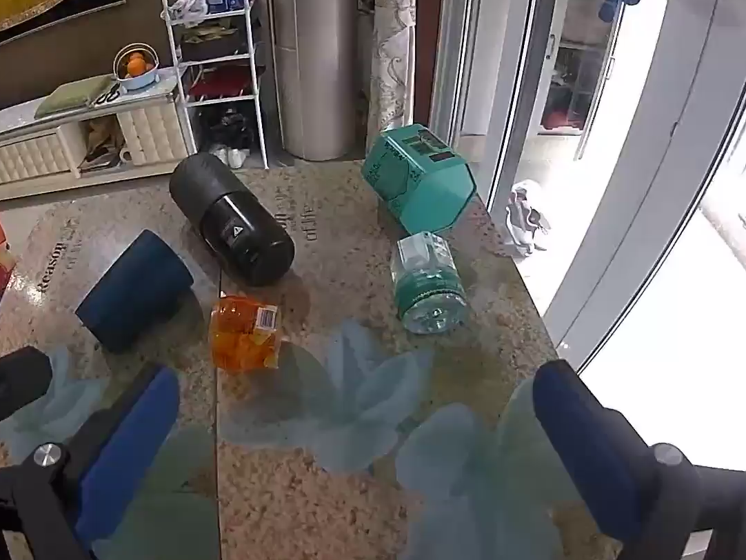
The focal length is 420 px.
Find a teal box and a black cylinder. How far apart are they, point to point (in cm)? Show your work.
Teal box: at (416, 174), depth ≈ 42.2 cm
Black cylinder: at (221, 209), depth ≈ 41.5 cm
Difference in the image plane ≈ 20.1 cm
Depth difference = 42.2 − 41.5 = 0.7 cm
Straight-line distance = √(difference in the image plane² + depth difference²) = √(20.1² + 0.7²) = 20.1 cm
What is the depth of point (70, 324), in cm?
39.0
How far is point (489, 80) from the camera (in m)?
1.609
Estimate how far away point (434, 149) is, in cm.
44.3
